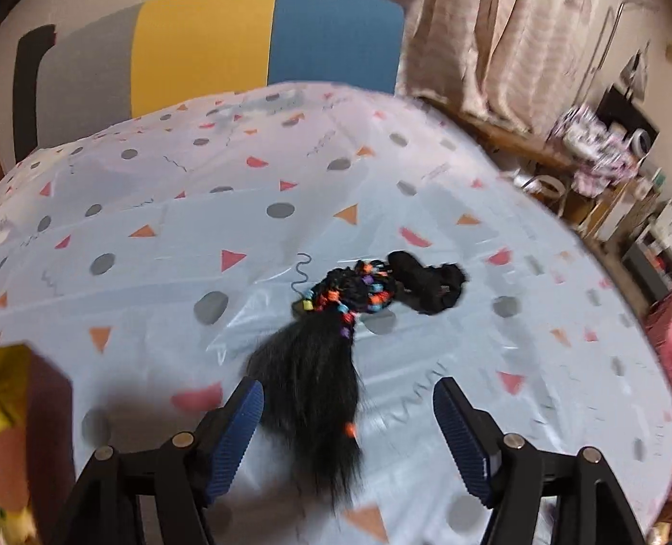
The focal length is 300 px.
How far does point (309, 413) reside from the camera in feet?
0.530

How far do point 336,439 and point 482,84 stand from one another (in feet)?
3.646

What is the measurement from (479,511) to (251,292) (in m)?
0.240

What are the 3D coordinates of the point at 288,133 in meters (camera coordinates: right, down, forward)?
(-0.077, -0.225, 0.431)

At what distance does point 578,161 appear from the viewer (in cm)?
102.3

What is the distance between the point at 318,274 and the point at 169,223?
176 mm

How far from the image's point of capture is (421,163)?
0.413m

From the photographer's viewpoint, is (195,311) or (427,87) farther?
(427,87)

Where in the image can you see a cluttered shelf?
(594, 139)

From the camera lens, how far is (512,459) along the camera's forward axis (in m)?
0.055

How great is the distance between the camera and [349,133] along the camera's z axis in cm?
40.8

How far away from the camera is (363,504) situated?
0.138 metres

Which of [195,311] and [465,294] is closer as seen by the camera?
[195,311]

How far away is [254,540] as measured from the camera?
0.111 m

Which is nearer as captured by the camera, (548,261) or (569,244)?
(548,261)

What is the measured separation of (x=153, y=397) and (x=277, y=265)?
0.145m

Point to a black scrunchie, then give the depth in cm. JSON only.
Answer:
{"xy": [426, 281], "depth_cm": 23.2}

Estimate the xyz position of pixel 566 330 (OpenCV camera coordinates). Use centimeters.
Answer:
(26.6, 6.0, 25.8)

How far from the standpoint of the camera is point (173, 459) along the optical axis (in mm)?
58

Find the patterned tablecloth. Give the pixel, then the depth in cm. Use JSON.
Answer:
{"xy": [162, 235], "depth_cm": 26.3}
